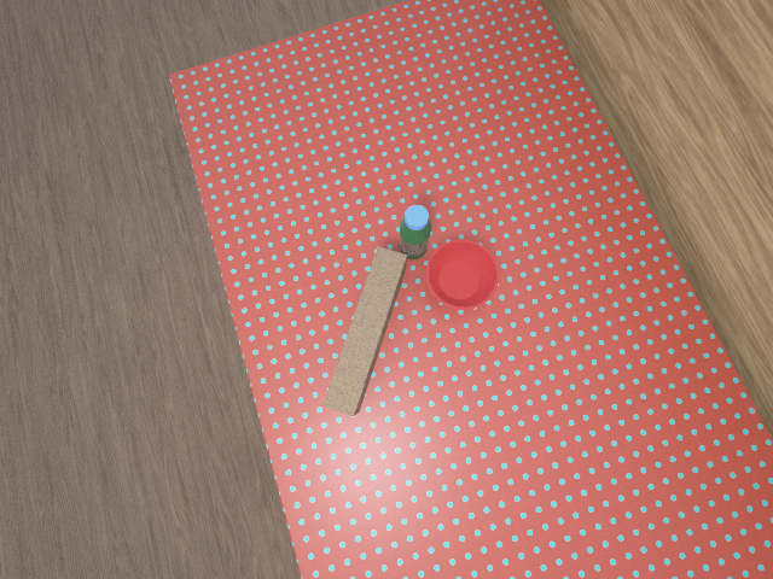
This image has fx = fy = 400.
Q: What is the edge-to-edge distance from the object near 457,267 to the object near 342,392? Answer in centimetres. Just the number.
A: 3.0
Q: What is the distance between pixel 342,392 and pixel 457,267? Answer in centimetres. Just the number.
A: 25.8
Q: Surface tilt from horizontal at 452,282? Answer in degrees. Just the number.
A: 0
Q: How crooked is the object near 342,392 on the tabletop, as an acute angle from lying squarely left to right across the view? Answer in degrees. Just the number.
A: 72
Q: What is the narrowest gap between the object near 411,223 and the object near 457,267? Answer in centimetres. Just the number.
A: 1.4
